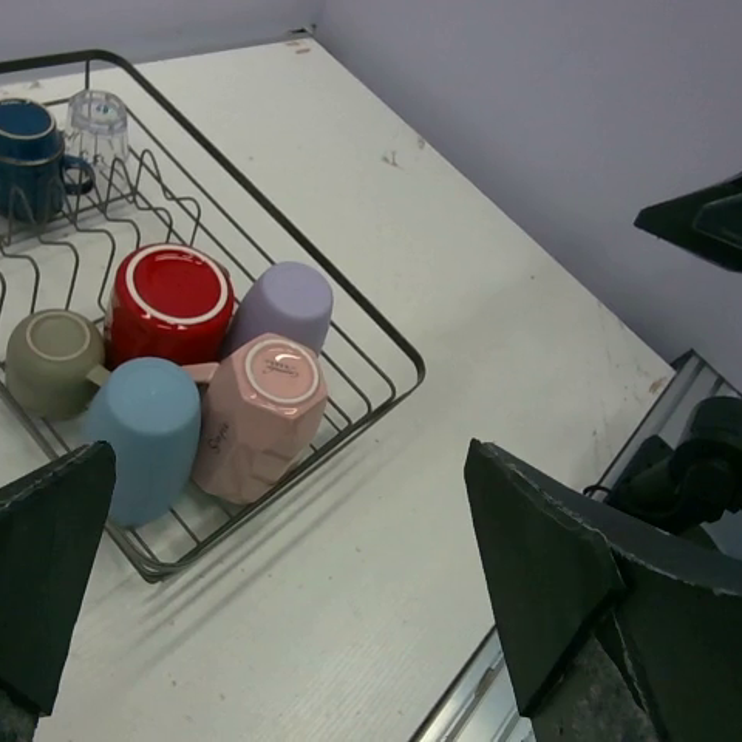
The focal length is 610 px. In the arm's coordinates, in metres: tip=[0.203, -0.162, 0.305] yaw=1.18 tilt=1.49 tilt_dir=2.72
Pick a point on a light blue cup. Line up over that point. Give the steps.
Light blue cup: at (146, 408)
Spot straight below the gripper: (140, 685)
Error right in the picture ≈ -0.031 m
Error up in the picture ≈ 0.115 m
Picture right, in the arm's axes = (cos(yaw), sin(yaw)) = (cos(1.18), sin(1.18)) = (0.381, 0.925)
Picture up, in the arm's axes = (-sin(yaw), cos(yaw)) = (-0.925, 0.381)
Move = error right · picture right + error up · picture up = -0.031 · (0.381, 0.925) + 0.115 · (-0.925, 0.381) = (-0.118, 0.015) m
Goal = tip + move = (0.203, -0.162) + (-0.118, 0.015) = (0.085, -0.147) m
Length of the move = √((-0.118)² + 0.015²) = 0.119 m
Lined up before moving (within 0.02 m)? 0.119 ≥ 0.02, so no
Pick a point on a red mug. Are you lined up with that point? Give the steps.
Red mug: at (170, 309)
Spot straight below the gripper: (140, 685)
Error right in the picture ≈ -0.027 m, ignoring height (the point only appears right of the landing spot because of the viewpoint)
Error up in the picture ≈ 0.206 m
Picture right, in the arm's axes = (cos(yaw), sin(yaw)) = (cos(1.18), sin(1.18)) = (0.381, 0.925)
Picture up, in the arm's axes = (-sin(yaw), cos(yaw)) = (-0.925, 0.381)
Move = error right · picture right + error up · picture up = -0.027 · (0.381, 0.925) + 0.206 · (-0.925, 0.381) = (-0.201, 0.054) m
Goal = tip + move = (0.203, -0.162) + (-0.201, 0.054) = (0.002, -0.108) m
Length of the move = √((-0.201)² + 0.054²) = 0.208 m
Lined up (within 0.02 m)? 0.208 ≥ 0.02, so no
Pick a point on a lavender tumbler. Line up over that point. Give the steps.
Lavender tumbler: at (291, 300)
Spot straight below the gripper: (140, 685)
Error right in the picture ≈ 0.050 m
Error up in the picture ≈ 0.218 m
Picture right, in the arm's axes = (cos(yaw), sin(yaw)) = (cos(1.18), sin(1.18)) = (0.381, 0.925)
Picture up, in the arm's axes = (-sin(yaw), cos(yaw)) = (-0.925, 0.381)
Move = error right · picture right + error up · picture up = 0.050 · (0.381, 0.925) + 0.218 · (-0.925, 0.381) = (-0.183, 0.129) m
Goal = tip + move = (0.203, -0.162) + (-0.183, 0.129) = (0.020, -0.033) m
Length of the move = √((-0.183)² + 0.129²) = 0.224 m
Lined up before moving (within 0.02 m)? 0.224 ≥ 0.02, so no
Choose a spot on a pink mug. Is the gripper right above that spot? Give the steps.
Pink mug: at (266, 393)
Spot straight below the gripper: (140, 685)
Error right in the picture ≈ 0.036 m
Error up in the picture ≈ 0.137 m
Picture right, in the arm's axes = (cos(yaw), sin(yaw)) = (cos(1.18), sin(1.18)) = (0.381, 0.925)
Picture up, in the arm's axes = (-sin(yaw), cos(yaw)) = (-0.925, 0.381)
Move = error right · picture right + error up · picture up = 0.036 · (0.381, 0.925) + 0.137 · (-0.925, 0.381) = (-0.113, 0.085) m
Goal = tip + move = (0.203, -0.162) + (-0.113, 0.085) = (0.090, -0.077) m
Length of the move = √((-0.113)² + 0.085²) = 0.141 m
Lined up (within 0.02 m)? 0.141 ≥ 0.02, so no
